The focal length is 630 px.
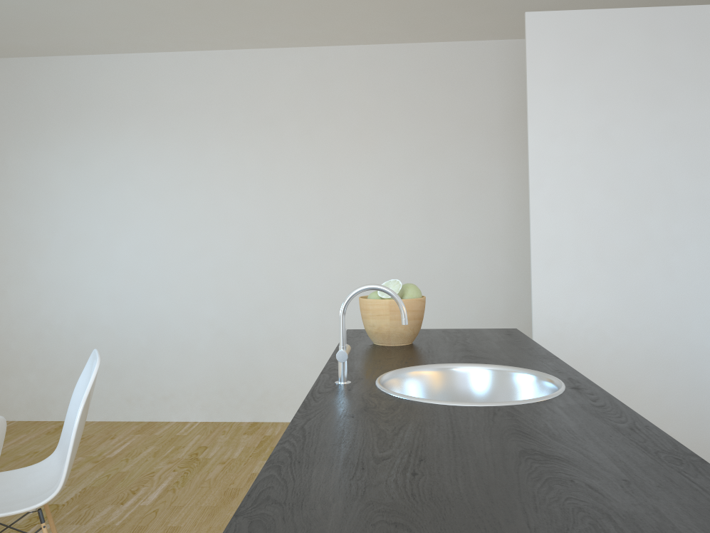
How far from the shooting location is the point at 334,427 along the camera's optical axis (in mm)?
1061

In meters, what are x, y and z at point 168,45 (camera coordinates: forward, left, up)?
(4.41, 1.33, 1.58)

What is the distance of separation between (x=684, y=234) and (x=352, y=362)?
7.10 ft

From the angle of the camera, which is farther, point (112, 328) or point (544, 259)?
point (112, 328)

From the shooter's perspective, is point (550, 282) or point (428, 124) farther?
point (428, 124)

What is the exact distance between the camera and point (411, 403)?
1208 millimetres

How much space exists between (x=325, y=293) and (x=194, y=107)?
167 centimetres

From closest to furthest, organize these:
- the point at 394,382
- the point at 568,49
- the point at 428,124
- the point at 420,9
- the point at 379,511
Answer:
the point at 379,511 → the point at 394,382 → the point at 568,49 → the point at 420,9 → the point at 428,124

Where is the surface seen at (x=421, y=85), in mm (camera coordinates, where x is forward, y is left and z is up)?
(4443, -480, 1293)

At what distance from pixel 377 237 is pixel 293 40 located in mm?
1513

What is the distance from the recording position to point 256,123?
4.53 m

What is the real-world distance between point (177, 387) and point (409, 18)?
3037mm

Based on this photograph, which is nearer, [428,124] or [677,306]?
[677,306]

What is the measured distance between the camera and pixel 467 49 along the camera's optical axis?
14.5 ft

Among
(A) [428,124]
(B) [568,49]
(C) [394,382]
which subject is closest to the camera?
(C) [394,382]

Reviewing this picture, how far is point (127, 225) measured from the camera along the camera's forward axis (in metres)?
4.63

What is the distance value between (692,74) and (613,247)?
926 mm

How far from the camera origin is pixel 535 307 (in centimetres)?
310

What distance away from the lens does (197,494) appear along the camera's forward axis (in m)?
3.29

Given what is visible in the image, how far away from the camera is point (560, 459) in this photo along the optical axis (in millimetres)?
890

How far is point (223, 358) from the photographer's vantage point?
461cm

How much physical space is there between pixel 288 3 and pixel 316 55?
0.82 meters

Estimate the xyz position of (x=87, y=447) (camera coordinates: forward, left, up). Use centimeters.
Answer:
(407, 169, -114)
